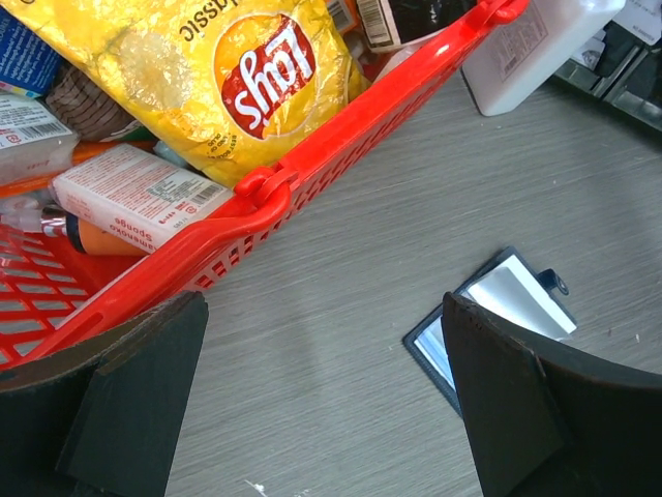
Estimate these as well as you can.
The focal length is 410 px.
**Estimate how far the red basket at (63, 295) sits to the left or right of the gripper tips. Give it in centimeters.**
19.0 to the left

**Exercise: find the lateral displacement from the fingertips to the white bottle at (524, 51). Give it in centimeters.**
18.8 to the right

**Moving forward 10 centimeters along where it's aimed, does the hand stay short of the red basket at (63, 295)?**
No

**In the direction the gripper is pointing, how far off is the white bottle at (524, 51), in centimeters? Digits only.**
30.4

